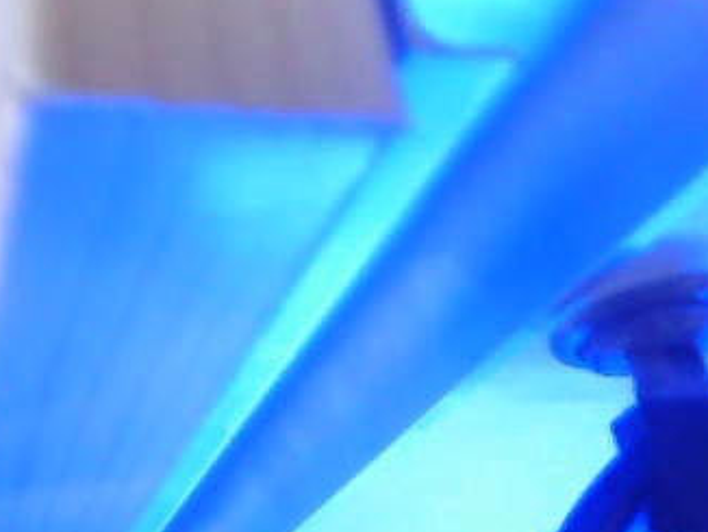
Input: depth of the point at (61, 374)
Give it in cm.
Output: 8.8 cm
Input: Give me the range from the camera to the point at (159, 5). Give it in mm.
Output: 62 mm
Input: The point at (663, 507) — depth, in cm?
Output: 11.4 cm
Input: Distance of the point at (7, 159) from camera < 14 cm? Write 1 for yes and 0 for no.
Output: 1
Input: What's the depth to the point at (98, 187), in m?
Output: 0.063 m
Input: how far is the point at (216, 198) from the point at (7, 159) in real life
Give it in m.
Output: 0.014 m
